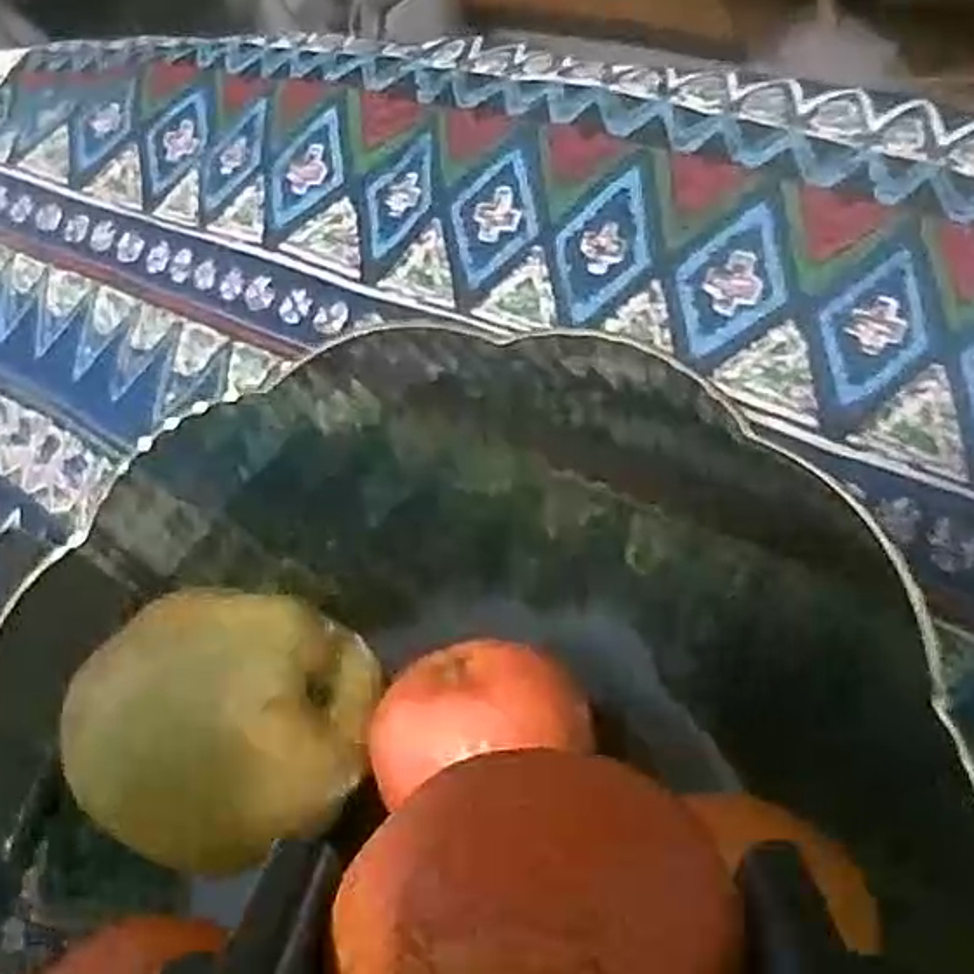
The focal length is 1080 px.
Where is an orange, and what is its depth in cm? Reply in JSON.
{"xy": [534, 953], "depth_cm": 9.3}
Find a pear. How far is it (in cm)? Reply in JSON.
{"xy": [214, 726], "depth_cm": 20.8}
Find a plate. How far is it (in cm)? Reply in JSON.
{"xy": [581, 500], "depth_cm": 25.7}
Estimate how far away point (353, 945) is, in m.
0.100
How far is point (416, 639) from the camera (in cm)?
26.4
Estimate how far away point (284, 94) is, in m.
0.317
